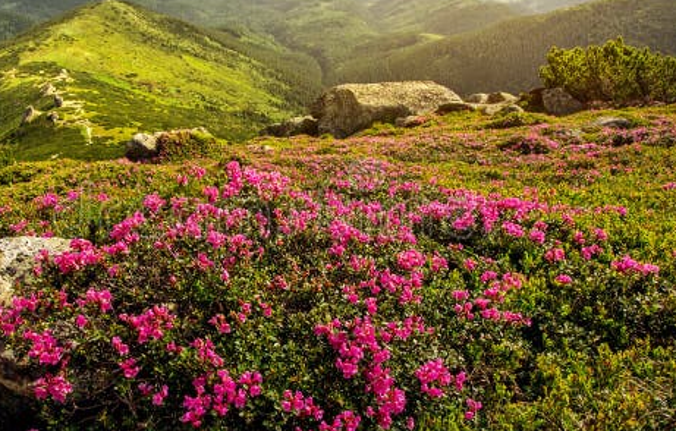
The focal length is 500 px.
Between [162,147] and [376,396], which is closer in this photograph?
[376,396]

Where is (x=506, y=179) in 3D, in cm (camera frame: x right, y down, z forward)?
(620, -139, 1986)

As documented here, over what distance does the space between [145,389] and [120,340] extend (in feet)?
2.55

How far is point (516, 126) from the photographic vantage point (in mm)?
41855

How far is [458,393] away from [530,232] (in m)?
4.92

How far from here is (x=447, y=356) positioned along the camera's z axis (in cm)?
772

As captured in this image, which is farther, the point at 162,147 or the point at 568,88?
the point at 568,88

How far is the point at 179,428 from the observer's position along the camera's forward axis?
613cm

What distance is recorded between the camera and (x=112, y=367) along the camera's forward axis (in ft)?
21.4

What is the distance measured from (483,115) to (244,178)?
1859 inches

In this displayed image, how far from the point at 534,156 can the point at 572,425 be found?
21392mm

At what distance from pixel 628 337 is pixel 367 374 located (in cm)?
474

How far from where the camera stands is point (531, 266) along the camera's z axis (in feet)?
33.9

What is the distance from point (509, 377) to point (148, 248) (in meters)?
5.97

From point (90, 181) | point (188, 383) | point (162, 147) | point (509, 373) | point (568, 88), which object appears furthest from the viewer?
point (568, 88)

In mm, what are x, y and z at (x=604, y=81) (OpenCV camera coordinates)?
(33216, -17139, 67878)

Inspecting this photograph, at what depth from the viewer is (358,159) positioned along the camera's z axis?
2111cm

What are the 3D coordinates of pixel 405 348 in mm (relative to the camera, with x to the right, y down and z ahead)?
(930, 1923, 7577)

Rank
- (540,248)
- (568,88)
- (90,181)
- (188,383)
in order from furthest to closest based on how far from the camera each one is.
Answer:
(568,88)
(90,181)
(540,248)
(188,383)

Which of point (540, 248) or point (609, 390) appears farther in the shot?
point (540, 248)

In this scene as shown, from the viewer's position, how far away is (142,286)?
24.9ft

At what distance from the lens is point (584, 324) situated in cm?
928

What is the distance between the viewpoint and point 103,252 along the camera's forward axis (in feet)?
26.0
